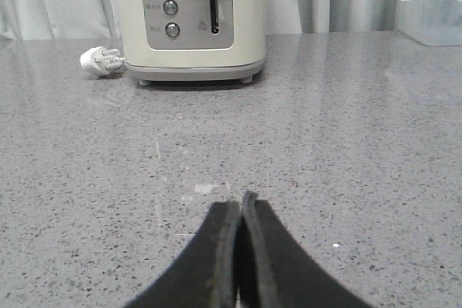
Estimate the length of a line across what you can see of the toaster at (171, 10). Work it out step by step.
Real span: about 14.2 cm
Edges: (119, 10), (266, 10)
Apparent span = 266 - 119 = 147 px
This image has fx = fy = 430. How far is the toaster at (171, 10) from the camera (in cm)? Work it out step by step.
Distance = focal length * real span / apparent span = 430 * 14.2 / 147 = 41.5 cm
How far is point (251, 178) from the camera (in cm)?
28.9
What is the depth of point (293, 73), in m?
0.493
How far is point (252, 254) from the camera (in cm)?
9.4
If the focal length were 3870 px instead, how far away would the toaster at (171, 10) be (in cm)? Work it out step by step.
Distance = focal length * real span / apparent span = 3870 * 14.2 / 147 = 373.8 cm
